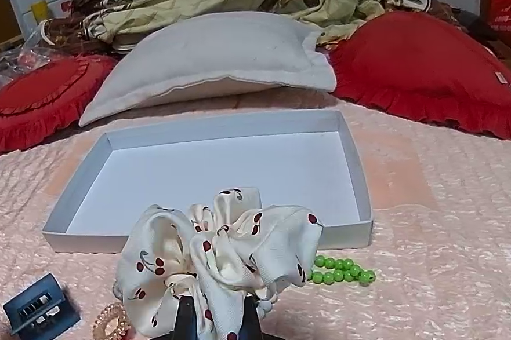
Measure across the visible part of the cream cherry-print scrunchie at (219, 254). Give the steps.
Physical size ≈ 5.7 cm
Edges: (144, 211), (270, 308)
Size in pixels = sqrt((270 - 144)^2 + (308 - 211)^2) = 159 px
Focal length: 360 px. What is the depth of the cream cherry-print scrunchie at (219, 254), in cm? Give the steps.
Distance = focal length * physical size / size in pixels = 360 * 5.7 / 159 = 12.9 cm
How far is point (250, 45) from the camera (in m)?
0.492
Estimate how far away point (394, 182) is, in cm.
35.5
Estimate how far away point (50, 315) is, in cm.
29.9
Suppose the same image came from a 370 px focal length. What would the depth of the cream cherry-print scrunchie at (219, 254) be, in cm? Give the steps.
Distance = focal length * physical size / size in pixels = 370 * 5.7 / 159 = 13.3 cm
